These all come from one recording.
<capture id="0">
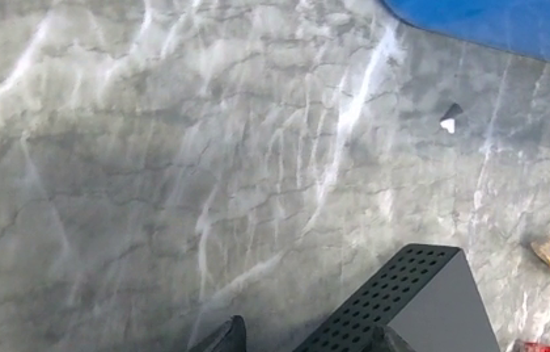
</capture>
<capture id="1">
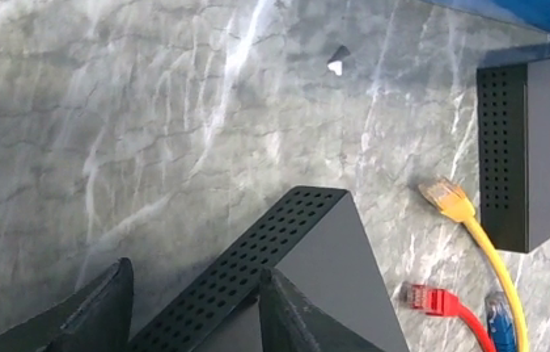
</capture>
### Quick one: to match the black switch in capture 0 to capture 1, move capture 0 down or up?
up

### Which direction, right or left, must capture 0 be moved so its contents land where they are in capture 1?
left

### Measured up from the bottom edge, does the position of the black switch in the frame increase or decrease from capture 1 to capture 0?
decrease

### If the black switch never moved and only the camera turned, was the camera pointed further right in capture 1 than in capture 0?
yes

